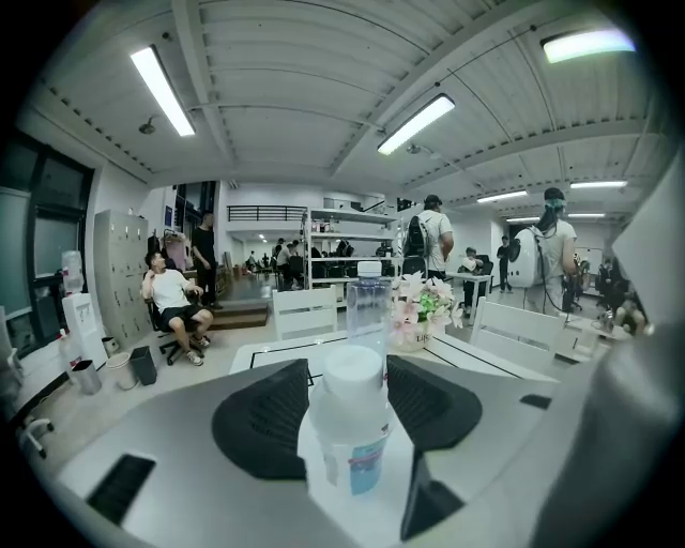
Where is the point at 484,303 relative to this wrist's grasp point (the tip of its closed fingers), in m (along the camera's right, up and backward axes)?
(0.591, -0.057, -0.457)

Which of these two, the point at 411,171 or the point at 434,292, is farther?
the point at 411,171

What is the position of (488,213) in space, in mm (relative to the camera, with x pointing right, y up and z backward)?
(4419, 2001, -3825)

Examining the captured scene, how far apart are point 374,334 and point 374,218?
3.31 meters

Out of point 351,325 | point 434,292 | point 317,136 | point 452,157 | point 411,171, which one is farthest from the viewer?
point 411,171

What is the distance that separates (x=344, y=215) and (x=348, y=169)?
1.12 metres

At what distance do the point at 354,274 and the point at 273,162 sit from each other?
2.68 meters

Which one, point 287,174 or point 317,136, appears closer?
point 317,136

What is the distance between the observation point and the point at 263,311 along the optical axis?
258.6 cm

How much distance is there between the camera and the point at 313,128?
1.78 metres

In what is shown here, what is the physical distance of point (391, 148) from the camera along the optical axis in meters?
1.77

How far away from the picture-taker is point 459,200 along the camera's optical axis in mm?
3967

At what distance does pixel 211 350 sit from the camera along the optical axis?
4.917ft

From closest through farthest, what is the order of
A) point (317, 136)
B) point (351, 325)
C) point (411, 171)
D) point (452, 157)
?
1. point (351, 325)
2. point (317, 136)
3. point (452, 157)
4. point (411, 171)

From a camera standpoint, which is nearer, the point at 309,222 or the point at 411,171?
the point at 309,222

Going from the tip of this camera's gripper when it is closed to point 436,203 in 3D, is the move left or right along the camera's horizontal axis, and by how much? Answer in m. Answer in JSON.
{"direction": "right", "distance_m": 1.024}

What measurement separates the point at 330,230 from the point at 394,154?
1.82 meters

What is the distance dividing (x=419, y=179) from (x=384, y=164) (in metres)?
1.00

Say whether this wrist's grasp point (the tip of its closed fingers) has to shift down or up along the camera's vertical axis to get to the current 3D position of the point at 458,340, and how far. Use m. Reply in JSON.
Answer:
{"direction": "down", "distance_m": 0.136}

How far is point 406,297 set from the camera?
355 mm

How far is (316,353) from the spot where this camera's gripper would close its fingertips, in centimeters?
32.6

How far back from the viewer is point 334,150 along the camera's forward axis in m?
2.33

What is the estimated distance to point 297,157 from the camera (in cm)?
248.0

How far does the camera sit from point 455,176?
2.74 m

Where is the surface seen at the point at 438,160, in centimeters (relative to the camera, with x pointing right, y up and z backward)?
(171.9, 220.2, -236.1)

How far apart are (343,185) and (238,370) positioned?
12.296ft

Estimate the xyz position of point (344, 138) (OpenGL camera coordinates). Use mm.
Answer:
(-28, 2145, -2021)
